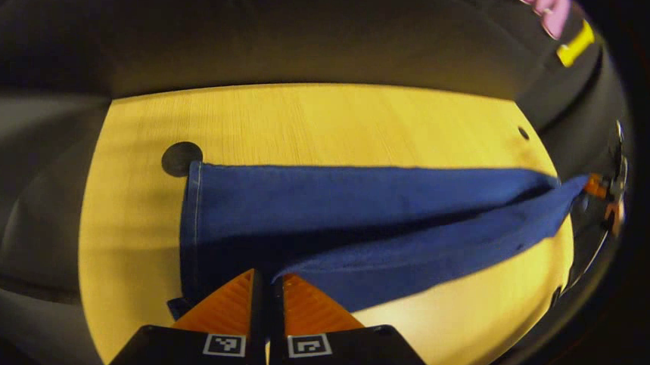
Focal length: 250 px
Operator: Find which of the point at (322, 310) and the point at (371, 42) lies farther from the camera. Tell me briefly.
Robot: The more distant is the point at (371, 42).
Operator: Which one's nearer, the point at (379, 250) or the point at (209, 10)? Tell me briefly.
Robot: The point at (209, 10) is closer.
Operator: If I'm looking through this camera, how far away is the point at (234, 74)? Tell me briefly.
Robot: Roughly 26.8 cm from the viewpoint.
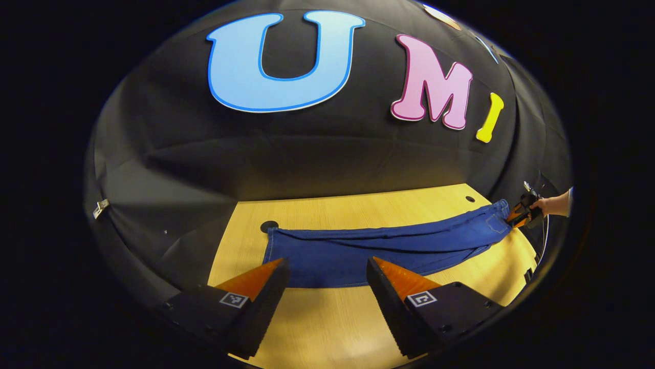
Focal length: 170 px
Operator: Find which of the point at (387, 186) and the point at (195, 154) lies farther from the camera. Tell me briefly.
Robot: The more distant is the point at (387, 186).
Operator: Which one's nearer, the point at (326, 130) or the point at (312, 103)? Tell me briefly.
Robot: The point at (312, 103) is closer.
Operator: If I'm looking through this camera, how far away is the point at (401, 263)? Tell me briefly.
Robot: Roughly 31.3 cm from the viewpoint.
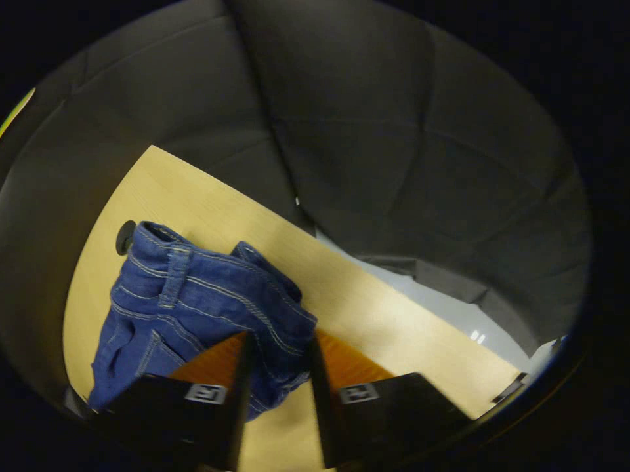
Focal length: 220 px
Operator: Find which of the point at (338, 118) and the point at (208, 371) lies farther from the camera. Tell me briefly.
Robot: The more distant is the point at (338, 118).
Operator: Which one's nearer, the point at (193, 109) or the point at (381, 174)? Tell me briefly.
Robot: The point at (193, 109) is closer.
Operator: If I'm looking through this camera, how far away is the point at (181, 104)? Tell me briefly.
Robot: Roughly 20.9 cm from the viewpoint.
